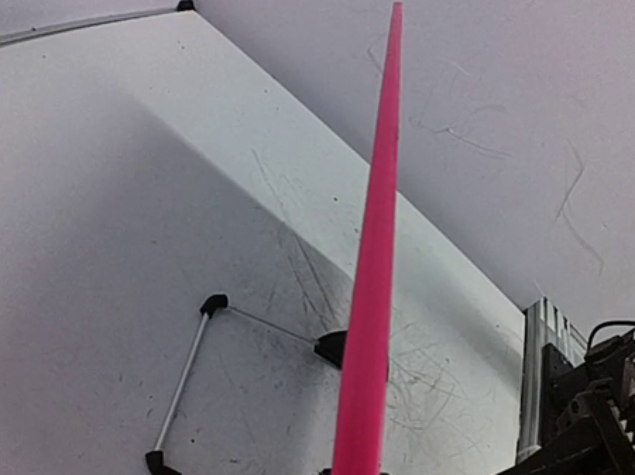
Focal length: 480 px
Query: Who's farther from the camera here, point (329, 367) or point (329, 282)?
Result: point (329, 282)
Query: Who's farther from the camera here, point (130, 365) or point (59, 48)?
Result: point (59, 48)
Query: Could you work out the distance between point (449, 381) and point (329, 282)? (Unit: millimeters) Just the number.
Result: 170
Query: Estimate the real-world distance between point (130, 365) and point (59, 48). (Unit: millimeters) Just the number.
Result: 358
